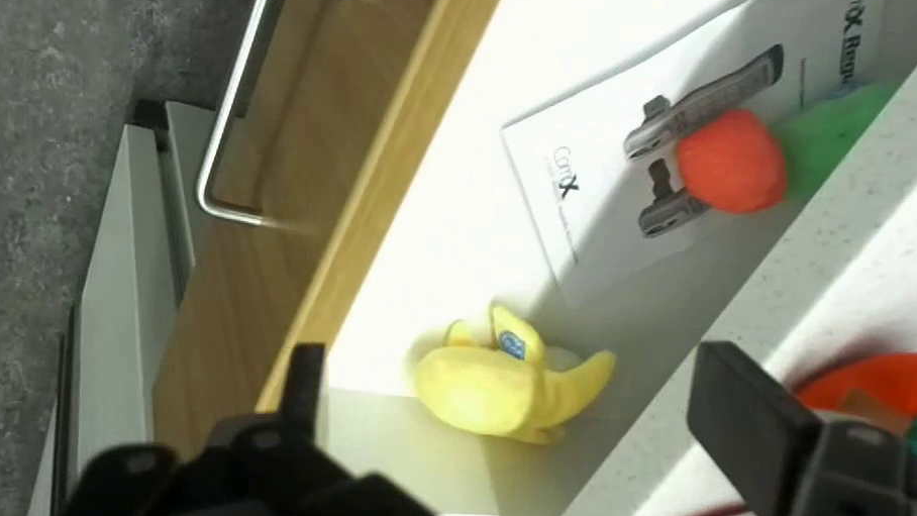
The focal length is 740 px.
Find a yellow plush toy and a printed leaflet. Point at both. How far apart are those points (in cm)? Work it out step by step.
Yellow plush toy: pixel (478, 392), depth ≈ 43.4 cm
Printed leaflet: pixel (594, 204), depth ≈ 43.4 cm
Offset in the image plane ≈ 13.0 cm
Depth offset = 43.4 - 43.4 = 0.0 cm
Straight-line distance = √(offset in the image plane² + depth offset²) = √(13.0² + 0.0²) = 13.0 cm
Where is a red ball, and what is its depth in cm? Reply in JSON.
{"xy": [730, 162], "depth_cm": 40.8}
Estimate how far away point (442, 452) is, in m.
0.452
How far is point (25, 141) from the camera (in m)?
1.072
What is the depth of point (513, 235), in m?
0.433
